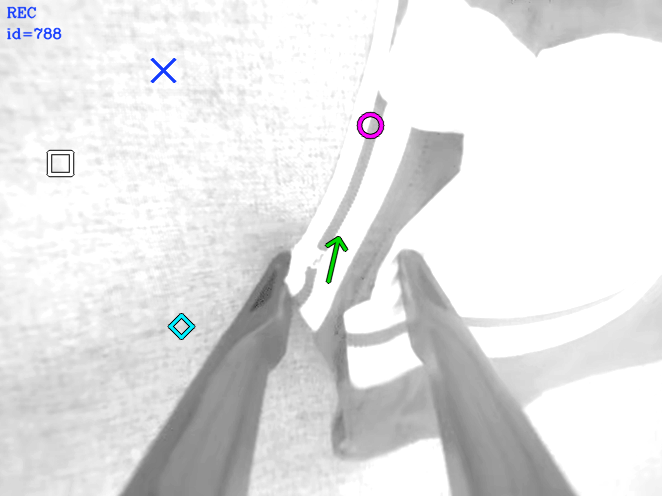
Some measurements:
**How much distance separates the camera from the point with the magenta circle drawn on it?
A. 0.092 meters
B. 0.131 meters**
A

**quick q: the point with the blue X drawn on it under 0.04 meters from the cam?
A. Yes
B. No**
B

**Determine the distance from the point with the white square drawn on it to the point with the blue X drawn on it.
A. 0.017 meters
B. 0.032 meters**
B

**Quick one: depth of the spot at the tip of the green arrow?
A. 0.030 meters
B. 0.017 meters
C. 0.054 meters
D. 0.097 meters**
D

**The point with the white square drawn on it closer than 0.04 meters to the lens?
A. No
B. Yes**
A

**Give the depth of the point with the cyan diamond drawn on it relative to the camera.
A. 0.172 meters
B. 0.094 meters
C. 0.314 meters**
B

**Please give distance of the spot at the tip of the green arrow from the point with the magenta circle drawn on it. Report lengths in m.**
0.033 meters

